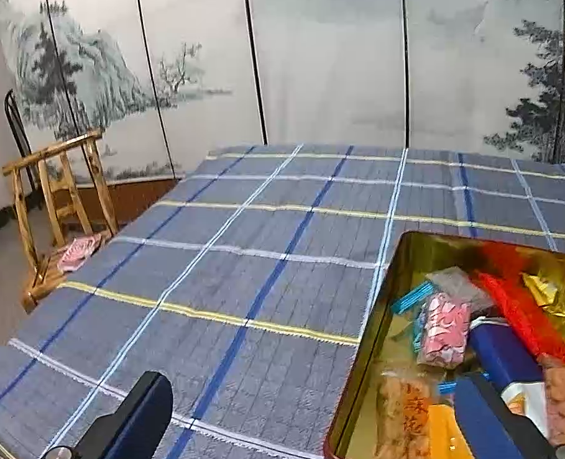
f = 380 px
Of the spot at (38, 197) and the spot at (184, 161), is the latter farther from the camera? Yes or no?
No
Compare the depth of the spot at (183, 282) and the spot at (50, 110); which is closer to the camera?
The spot at (183, 282)
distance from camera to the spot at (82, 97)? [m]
~1.5 metres
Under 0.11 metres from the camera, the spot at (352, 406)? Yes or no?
No
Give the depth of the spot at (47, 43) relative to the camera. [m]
~1.4 metres
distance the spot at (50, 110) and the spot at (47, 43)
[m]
~0.4 metres
